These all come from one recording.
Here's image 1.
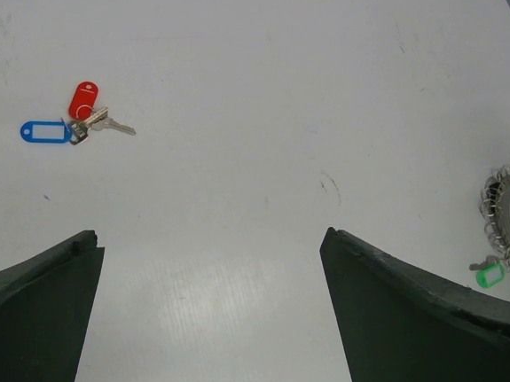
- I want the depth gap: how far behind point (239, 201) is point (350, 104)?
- Around 0.101 meters, I think.
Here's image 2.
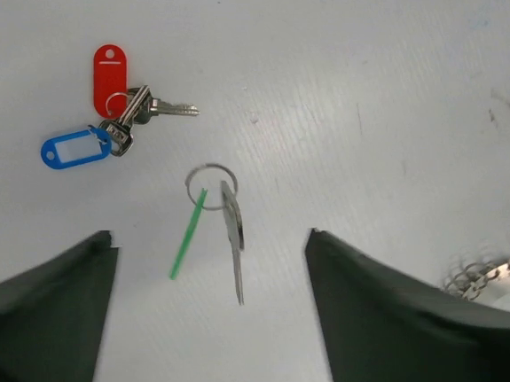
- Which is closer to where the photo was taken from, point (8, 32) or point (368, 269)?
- Point (368, 269) is in front.
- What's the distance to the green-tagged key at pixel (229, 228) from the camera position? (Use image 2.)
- I'd estimate 0.287 meters.
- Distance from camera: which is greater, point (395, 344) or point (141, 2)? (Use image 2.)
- Point (141, 2) is further.
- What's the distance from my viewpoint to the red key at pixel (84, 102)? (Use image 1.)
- It's 0.387 meters away.
